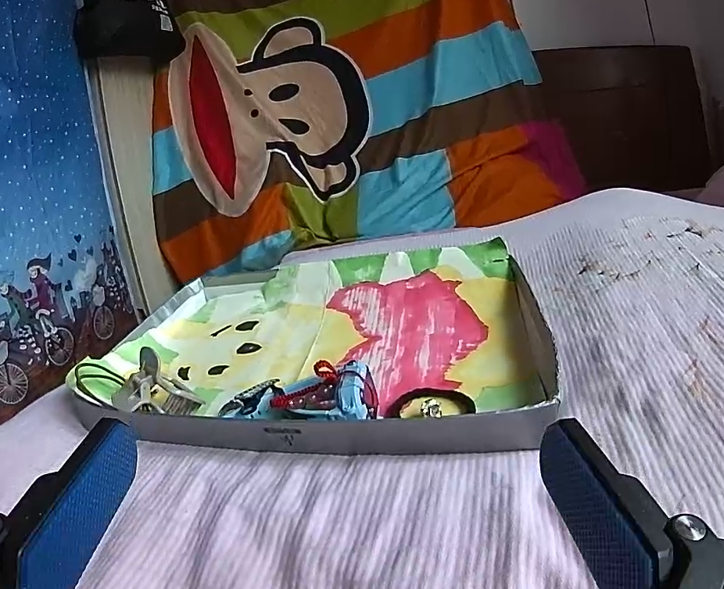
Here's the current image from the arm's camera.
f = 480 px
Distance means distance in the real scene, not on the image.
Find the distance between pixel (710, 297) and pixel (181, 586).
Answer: 39.9 centimetres
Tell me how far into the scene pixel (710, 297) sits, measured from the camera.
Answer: 30.1 centimetres
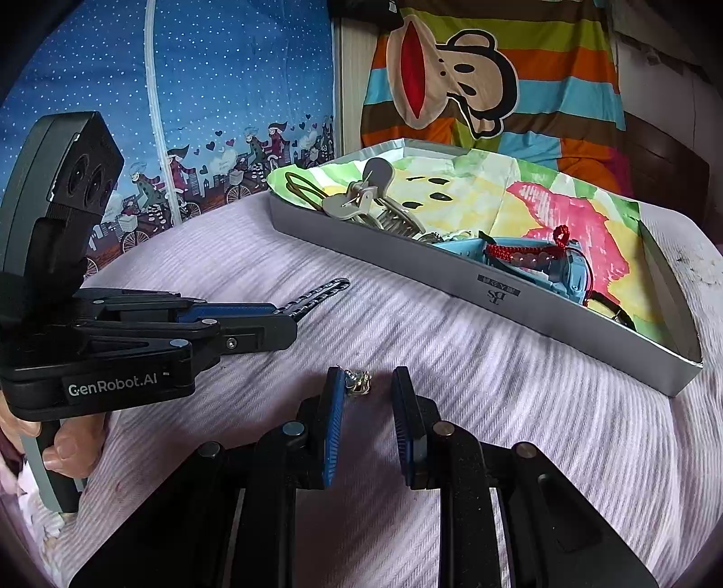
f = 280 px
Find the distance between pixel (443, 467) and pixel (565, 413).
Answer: 7.3 centimetres
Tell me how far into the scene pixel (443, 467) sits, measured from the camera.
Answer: 6.4 centimetres
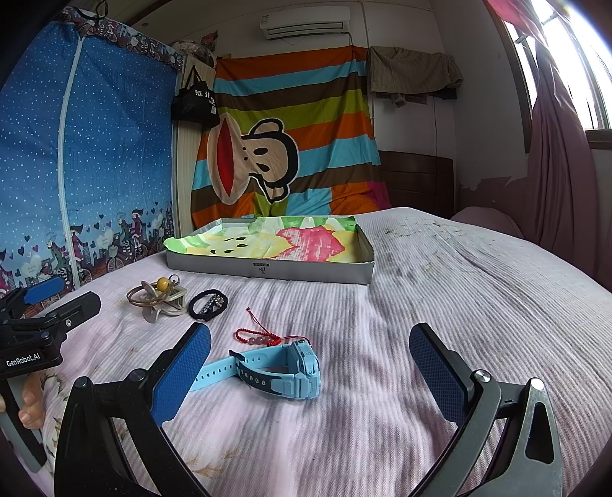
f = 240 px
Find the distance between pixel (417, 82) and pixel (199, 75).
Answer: 162.9 centimetres
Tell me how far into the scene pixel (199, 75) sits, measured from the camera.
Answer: 114.4 centimetres
